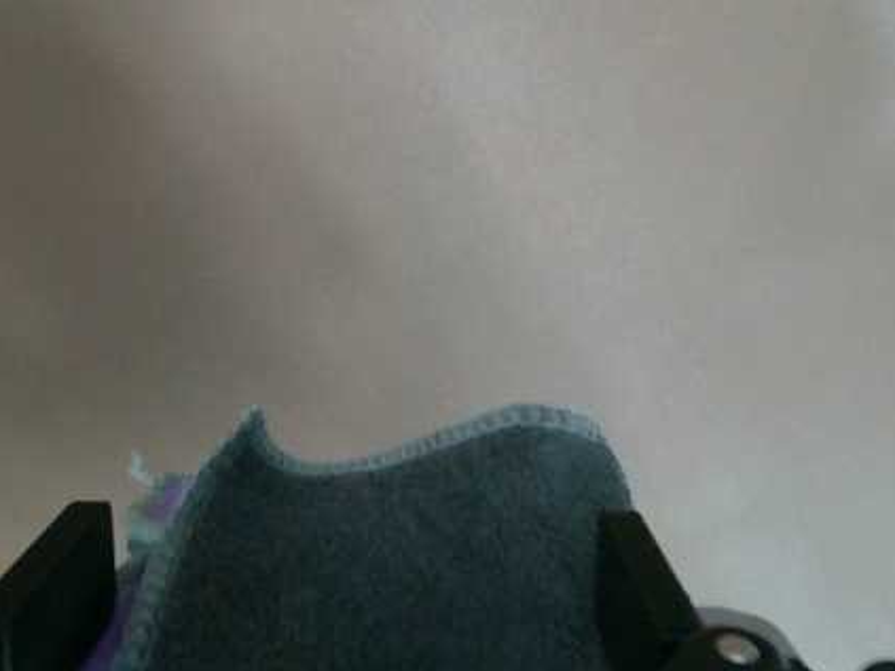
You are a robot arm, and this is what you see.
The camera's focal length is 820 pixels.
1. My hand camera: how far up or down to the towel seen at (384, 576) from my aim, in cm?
0.3cm down.
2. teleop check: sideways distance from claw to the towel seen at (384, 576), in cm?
0.6cm right.
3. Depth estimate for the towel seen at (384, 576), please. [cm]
16.0cm.
